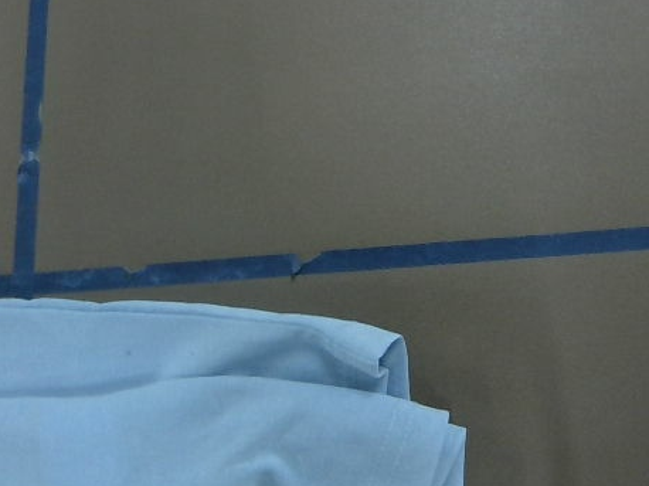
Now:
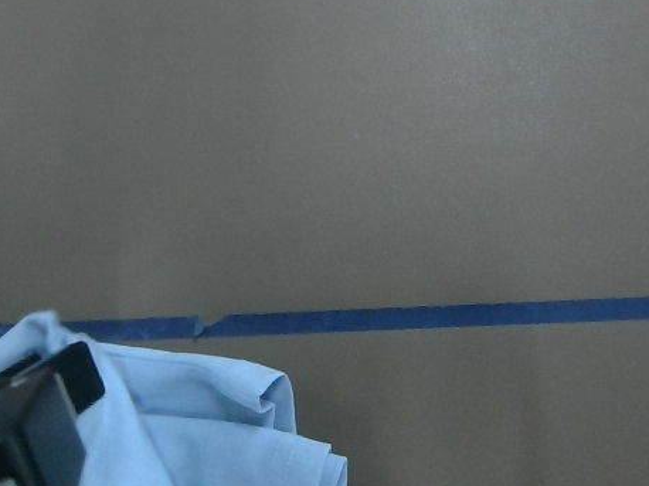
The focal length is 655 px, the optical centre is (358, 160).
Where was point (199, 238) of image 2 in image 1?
[289, 175]
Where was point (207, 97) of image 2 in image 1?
[289, 32]
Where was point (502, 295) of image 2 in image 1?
[611, 221]
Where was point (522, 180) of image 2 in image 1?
[624, 104]
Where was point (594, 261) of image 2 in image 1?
out of view
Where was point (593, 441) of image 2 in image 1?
out of view
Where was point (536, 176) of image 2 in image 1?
[638, 100]
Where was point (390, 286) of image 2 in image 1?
[493, 217]
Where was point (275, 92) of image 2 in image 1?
[359, 25]
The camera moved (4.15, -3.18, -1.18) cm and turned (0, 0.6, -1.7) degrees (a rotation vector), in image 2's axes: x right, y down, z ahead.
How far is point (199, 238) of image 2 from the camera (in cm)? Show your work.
Same point in image 1: (289, 175)
Lens distortion: small
Corrected for the turn = (289, 175) rotated by (0, -0.6, 1.7) degrees = (282, 173)
Parallax in x = 282 - 199 = 83 px
Pixels from centre = 282 - 358 = -76 px
Depth = (focal length * move right - pixels from centre * move ahead) / parallax = (655 * 4.15 - (-76) * (-1.18)) / 83 = (2718.25 - 89.68) / 83 = 2628.57 / 83 = 31.7 cm
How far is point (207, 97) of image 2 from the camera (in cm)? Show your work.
Same point in image 1: (289, 32)
Lens distortion: small
Corrected for the turn = (289, 32) rotated by (0, -0.6, 1.7) degrees = (286, 30)
Parallax in x = 286 - 207 = 79 px
Pixels from centre = 286 - 358 = -72 px
Depth = (focal length * move right - pixels from centre * move ahead) / parallax = (655 * 4.15 - (-72) * (-1.18)) / 79 = (2718.25 - 84.96) / 79 = 2633.29 / 79 = 33.3 cm
